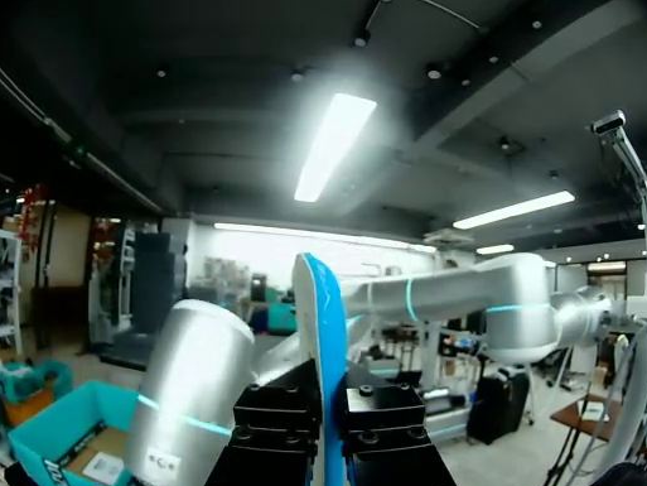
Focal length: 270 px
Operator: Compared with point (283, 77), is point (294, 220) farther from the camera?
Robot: yes
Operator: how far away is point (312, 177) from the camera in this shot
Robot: ~2.74 metres
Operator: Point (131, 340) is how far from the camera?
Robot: ~1.21 metres
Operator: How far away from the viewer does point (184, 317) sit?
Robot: ~0.21 metres
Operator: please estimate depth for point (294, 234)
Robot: ~5.31 metres
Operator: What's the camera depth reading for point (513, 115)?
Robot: ~2.03 metres
